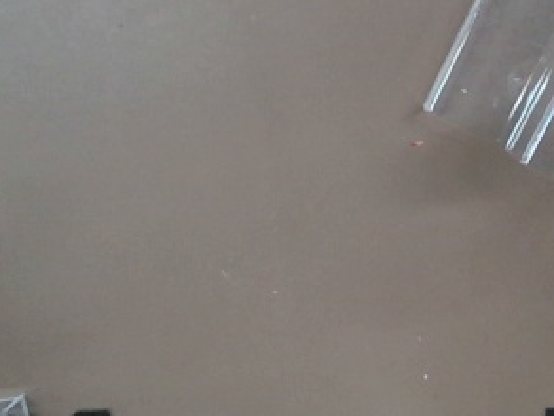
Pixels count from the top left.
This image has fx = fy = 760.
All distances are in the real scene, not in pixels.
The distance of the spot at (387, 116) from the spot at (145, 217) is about 23 cm.
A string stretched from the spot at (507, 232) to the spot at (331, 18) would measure 24 cm.
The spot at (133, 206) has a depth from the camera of 67 cm.
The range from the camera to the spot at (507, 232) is 63 cm.
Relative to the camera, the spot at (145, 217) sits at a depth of 68 cm.
